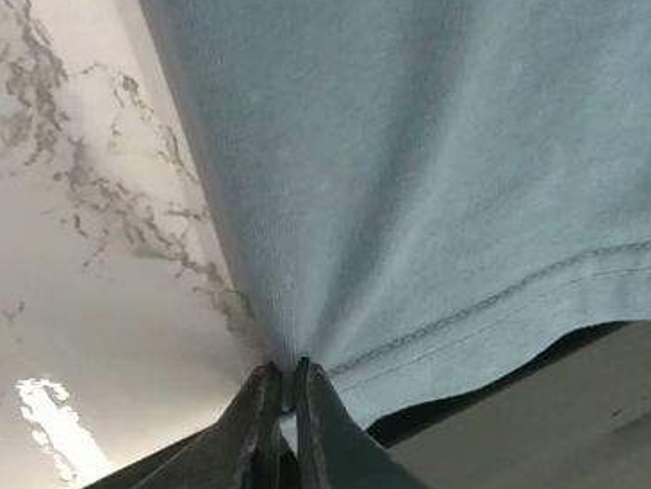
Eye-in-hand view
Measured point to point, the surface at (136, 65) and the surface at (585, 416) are 16.8 cm apart.
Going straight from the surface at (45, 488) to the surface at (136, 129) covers 7.7 cm.
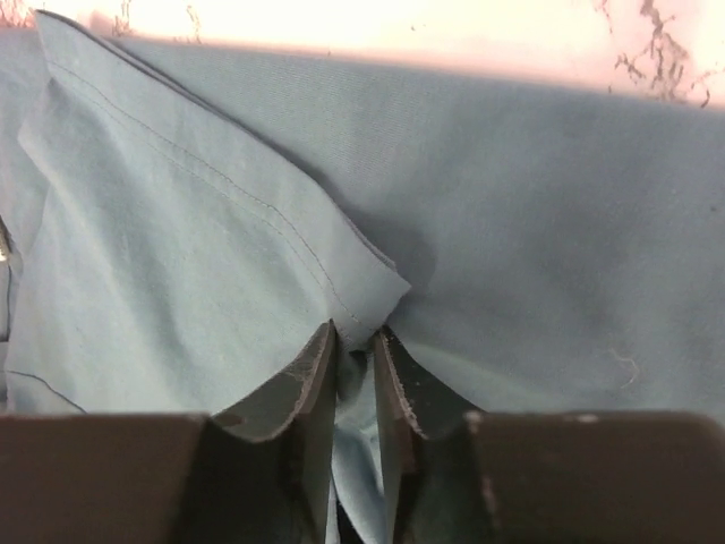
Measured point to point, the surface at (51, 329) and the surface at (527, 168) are 24.8 cm apart.
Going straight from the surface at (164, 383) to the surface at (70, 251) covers 8.0 cm.
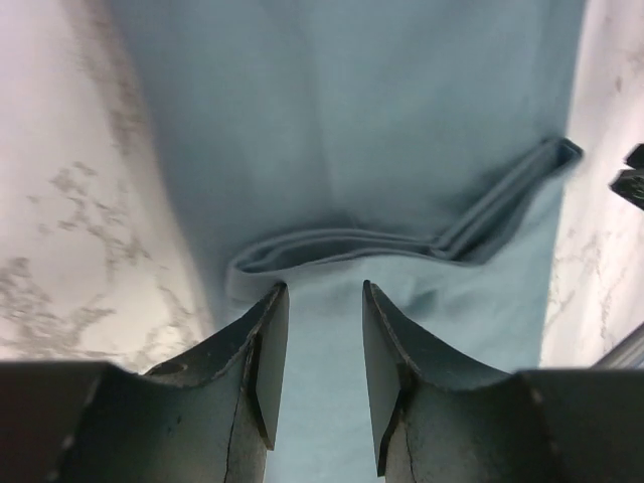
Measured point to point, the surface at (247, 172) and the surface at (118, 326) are 8.0 cm apart.
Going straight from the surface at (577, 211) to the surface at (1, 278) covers 37.9 cm.
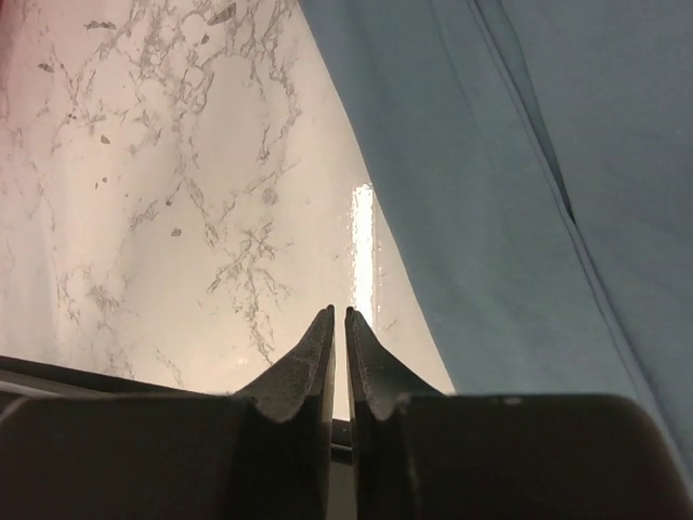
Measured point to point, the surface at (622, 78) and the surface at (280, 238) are 23.2 cm apart.
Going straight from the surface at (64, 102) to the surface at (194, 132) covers 14.1 cm.
